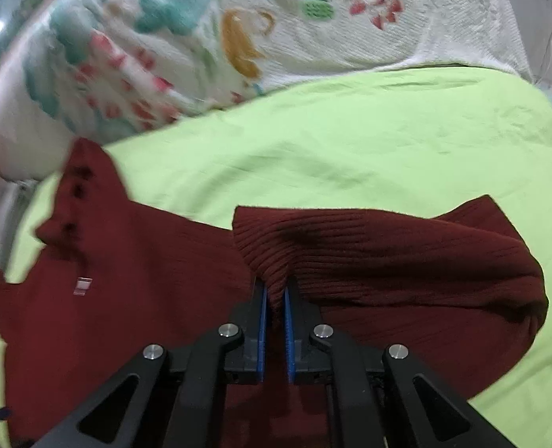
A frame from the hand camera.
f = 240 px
Q1. For this image, is the bed near (355, 138) less than 12 cm away from the camera?
A1. no

Q2. How far is the bed near (355, 138) from pixel (73, 287)? Tell me briefly.
A2. Just about 37.3 cm.

Q3. What's the distance from my viewpoint to pixel (418, 349)? Answer in a sentence.
A3. That's 11.4 cm.

Q4. Depth estimate for pixel (209, 170), please. Tell me briefly.
A4. 26.3 cm, roughly.

Q5. What's the spatial distance between pixel (341, 164) and pixel (209, 170)? Answer in a sentence.
A5. I get 14.4 cm.

Q6. Are the camera and pixel (132, 214) less than 50 cm apart?
A6. yes

